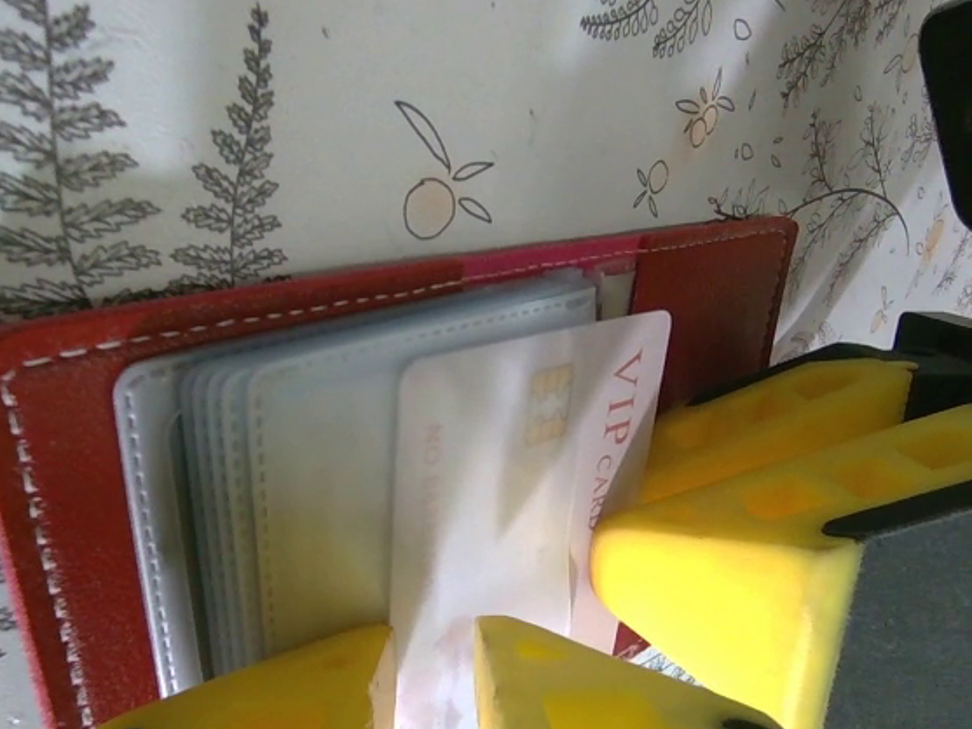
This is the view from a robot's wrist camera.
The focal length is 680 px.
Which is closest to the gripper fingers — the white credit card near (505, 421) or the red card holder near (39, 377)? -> the white credit card
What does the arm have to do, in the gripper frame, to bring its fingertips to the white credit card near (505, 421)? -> right by 1.0 cm, up by 2.9 cm and forward by 1.4 cm
